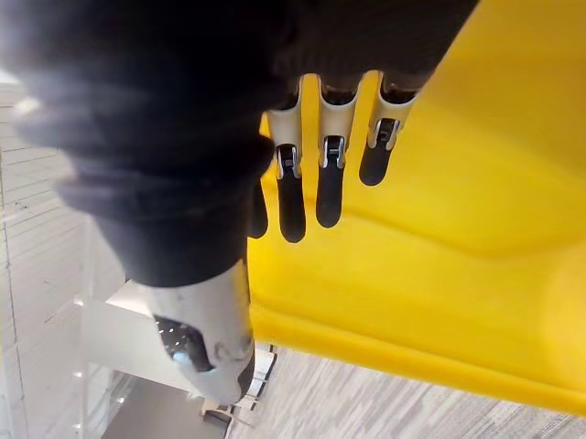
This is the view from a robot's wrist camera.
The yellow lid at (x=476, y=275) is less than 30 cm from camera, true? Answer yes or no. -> yes
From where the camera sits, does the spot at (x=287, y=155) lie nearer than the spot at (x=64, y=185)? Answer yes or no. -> no
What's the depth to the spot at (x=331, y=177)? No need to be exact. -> The spot at (x=331, y=177) sits about 14 cm away.
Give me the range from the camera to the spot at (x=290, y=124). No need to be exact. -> 11 cm from the camera.
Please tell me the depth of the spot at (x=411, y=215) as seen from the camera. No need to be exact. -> Around 19 cm.
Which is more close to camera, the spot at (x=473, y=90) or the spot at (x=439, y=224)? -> Pretty sure it's the spot at (x=473, y=90).
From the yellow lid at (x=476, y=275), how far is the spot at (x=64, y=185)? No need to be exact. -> Just about 24 cm.
